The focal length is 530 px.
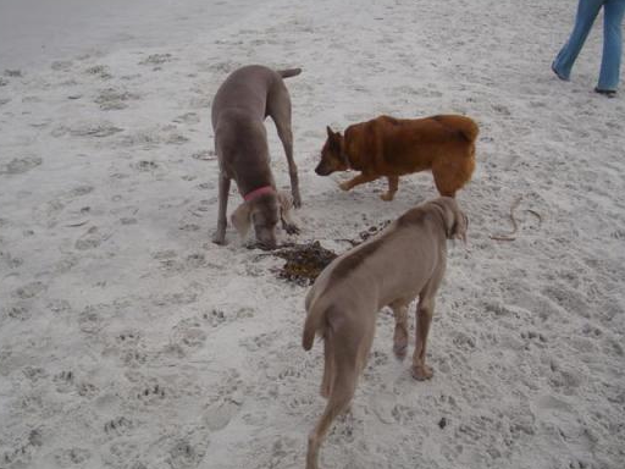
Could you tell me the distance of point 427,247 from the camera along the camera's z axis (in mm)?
2976

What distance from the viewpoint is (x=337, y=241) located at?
4.45m

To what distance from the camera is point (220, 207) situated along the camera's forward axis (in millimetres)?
4341

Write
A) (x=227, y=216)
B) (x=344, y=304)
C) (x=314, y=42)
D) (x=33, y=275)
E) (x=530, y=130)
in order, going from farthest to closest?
1. (x=314, y=42)
2. (x=530, y=130)
3. (x=227, y=216)
4. (x=33, y=275)
5. (x=344, y=304)

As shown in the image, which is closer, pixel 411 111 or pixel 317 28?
pixel 411 111

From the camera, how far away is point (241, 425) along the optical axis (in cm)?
298

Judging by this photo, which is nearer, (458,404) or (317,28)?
(458,404)

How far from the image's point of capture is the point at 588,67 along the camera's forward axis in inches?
310

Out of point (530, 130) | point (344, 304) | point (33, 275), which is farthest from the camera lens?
point (530, 130)

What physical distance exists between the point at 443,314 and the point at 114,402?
2209mm

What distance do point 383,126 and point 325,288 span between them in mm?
2484

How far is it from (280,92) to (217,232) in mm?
1449

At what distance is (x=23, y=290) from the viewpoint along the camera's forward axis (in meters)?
3.82

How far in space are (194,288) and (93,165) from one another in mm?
2252

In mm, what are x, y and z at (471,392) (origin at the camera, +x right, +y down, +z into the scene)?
(943, 935, 3227)

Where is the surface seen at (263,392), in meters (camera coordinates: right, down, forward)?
(-0.29, 0.93, 3.17)

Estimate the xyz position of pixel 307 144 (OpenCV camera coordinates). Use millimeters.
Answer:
(-61, -973, 5761)

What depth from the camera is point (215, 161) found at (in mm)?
5487

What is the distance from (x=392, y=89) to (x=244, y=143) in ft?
10.8

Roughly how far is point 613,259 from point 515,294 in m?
0.99

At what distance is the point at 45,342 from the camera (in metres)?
3.44

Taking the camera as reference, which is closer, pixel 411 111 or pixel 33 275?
pixel 33 275

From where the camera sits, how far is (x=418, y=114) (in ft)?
20.6
